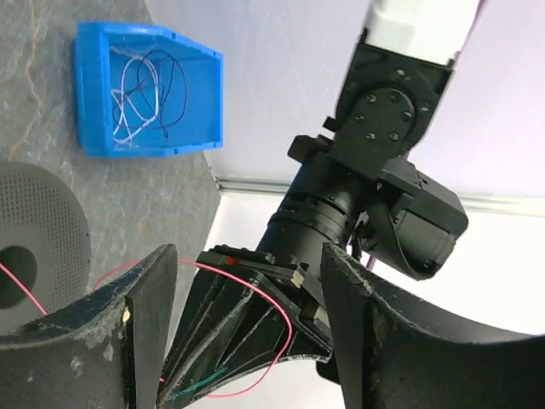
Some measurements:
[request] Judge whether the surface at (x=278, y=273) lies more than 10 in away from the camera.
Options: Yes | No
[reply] No
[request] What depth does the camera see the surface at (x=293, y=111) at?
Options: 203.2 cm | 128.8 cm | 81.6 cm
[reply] 81.6 cm
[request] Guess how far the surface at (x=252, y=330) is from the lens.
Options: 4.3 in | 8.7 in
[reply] 8.7 in
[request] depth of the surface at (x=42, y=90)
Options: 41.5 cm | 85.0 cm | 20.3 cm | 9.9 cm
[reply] 41.5 cm
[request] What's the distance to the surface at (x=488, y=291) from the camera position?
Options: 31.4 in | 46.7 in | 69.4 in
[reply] 31.4 in
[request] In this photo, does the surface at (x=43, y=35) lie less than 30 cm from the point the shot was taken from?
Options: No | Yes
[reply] No
